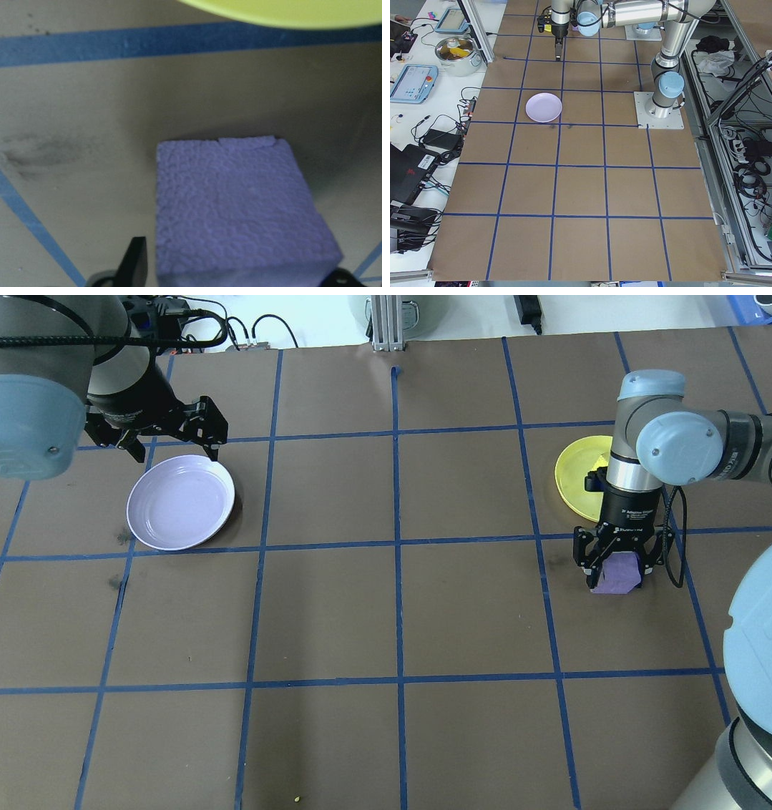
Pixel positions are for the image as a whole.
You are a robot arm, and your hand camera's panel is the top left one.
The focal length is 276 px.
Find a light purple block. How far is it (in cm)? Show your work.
Position in the image: (239, 204)
Endpoints: (156, 211), (317, 211)
Size in the image = 317 - 156 = 161 px
True size ≈ 5.6 cm
Distance from the camera = focal length * true size / size in the image = 276 * 5.6 / 161 = 9.6 cm
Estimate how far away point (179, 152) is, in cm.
11.7
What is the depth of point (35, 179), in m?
0.136
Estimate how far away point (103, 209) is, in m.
0.156
